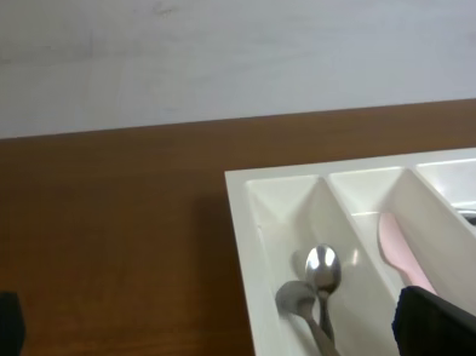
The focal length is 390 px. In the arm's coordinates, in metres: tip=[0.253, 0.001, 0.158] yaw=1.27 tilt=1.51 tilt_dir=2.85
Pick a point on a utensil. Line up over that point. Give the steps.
Utensil: pixel (296, 297)
Going straight down, the gripper lands: below the image
Gap right in the image ~ 0.054 m
Gap up in the image ~ 0.150 m
Image right, in the arm's axes = (cos(yaw), sin(yaw)) = (cos(1.27), sin(1.27)) = (0.296, 0.955)
Image up, in the arm's axes = (-sin(yaw), cos(yaw)) = (-0.955, 0.296)
Move = gap right * image right + gap up * image up = 0.054 * (0.296, 0.955) + 0.150 * (-0.955, 0.296) = (-0.127, 0.096) m
Goal = tip + move = (0.253, 0.001) + (-0.127, 0.096) = (0.126, 0.097) m
Length of the move = sqrt((-0.127)**2 + 0.096**2) = 0.159 m
Lined up to begin with (within 0.02 m)? 0.159 >= 0.02, so no
